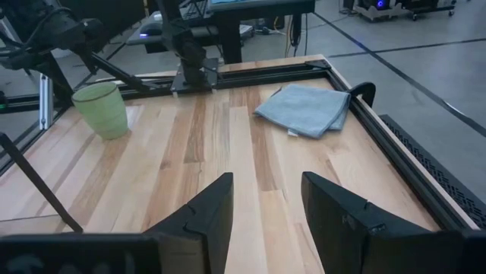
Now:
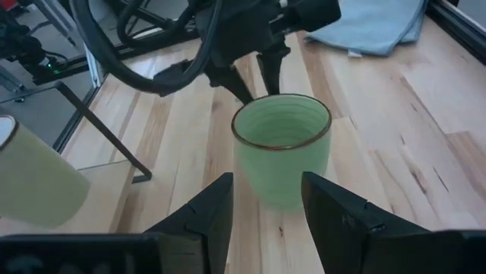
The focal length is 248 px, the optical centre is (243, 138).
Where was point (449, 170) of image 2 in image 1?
hidden
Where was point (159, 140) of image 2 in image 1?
[99, 194]
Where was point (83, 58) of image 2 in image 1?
[36, 98]
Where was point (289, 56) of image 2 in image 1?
[238, 125]
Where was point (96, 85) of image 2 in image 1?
[43, 127]
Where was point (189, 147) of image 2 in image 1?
[129, 204]
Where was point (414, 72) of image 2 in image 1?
[337, 156]
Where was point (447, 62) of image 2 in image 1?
[361, 151]
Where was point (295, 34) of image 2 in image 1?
[247, 108]
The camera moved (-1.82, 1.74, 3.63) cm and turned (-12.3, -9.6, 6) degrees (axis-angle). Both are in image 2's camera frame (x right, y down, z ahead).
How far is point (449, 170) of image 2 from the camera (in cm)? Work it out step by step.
Same point in image 1: hidden, so can't triangulate
Depth ~ 26.1 cm
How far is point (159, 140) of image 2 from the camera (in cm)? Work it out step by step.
Same point in image 1: (99, 194)
Lens distortion: small
Corrected for the turn = (99, 194) rotated by (12.3, 9.6, -6) degrees = (156, 149)
Parallax in y = 149 - 140 = 9 px, too small to triangulate
Depth ~ 43.0 cm
